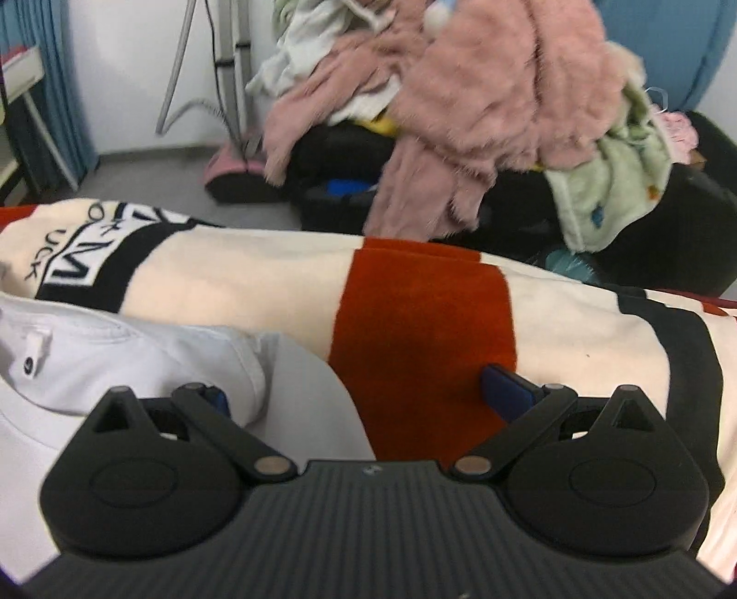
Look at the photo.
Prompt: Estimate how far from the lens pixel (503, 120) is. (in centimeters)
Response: 50.3 cm

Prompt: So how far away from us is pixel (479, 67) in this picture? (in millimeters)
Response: 439 mm

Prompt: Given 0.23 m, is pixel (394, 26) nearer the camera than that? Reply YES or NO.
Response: NO

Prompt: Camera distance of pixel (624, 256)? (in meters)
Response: 0.679 m

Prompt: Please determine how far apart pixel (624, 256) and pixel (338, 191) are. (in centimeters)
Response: 70.1 cm

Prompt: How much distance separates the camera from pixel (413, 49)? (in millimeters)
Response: 533 mm

